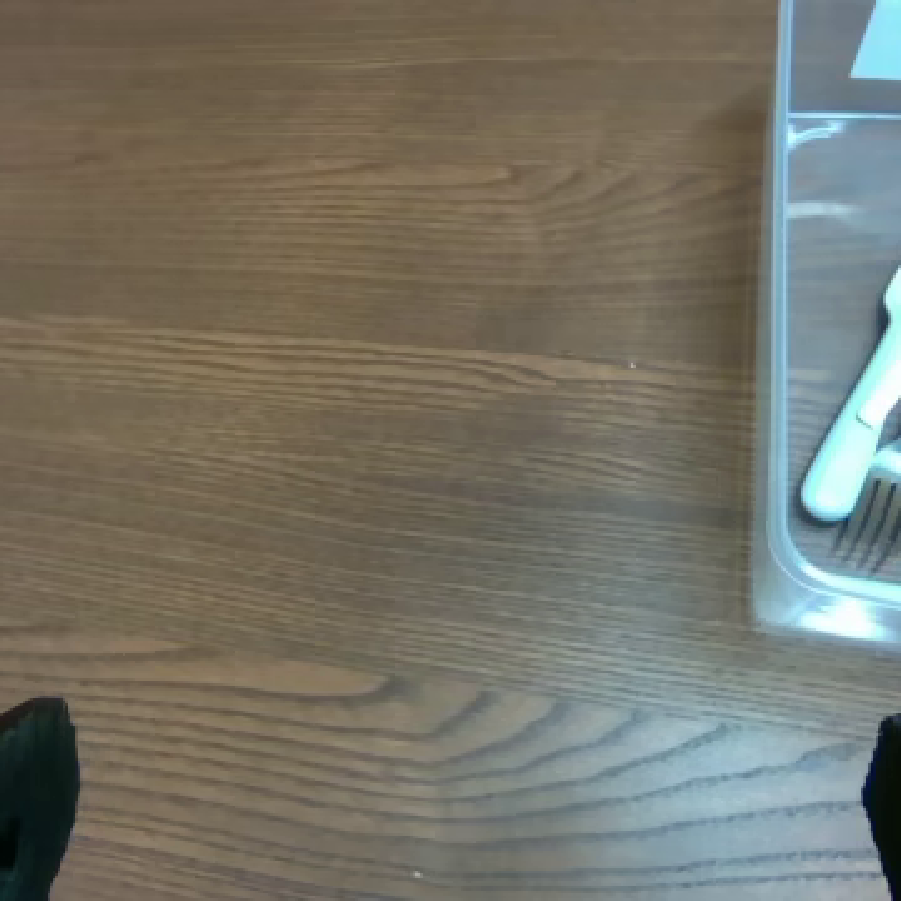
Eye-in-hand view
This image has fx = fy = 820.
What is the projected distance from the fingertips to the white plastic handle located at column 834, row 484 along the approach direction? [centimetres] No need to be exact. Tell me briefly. 23 cm or so.
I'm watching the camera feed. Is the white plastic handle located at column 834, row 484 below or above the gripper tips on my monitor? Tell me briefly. The white plastic handle located at column 834, row 484 appears above the gripper tips in the frame.
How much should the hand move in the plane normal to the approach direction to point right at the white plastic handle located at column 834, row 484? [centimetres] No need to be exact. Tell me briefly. Go 15 cm to the right and 9 cm down.
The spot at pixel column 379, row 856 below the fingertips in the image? Yes.
